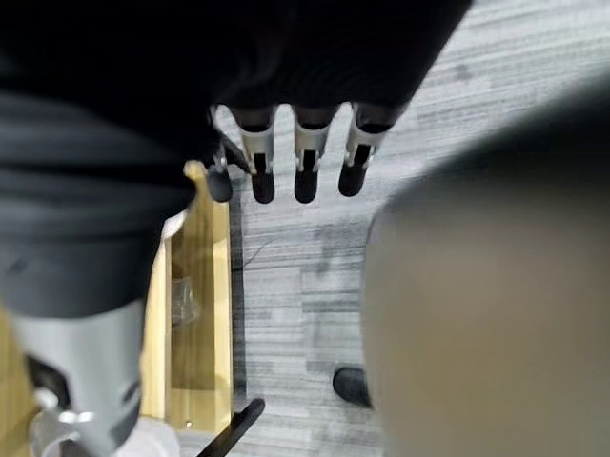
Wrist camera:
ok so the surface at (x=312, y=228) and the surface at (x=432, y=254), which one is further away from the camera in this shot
The surface at (x=312, y=228)

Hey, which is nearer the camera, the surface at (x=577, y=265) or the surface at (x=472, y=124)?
The surface at (x=577, y=265)

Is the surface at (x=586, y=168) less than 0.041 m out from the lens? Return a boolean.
False

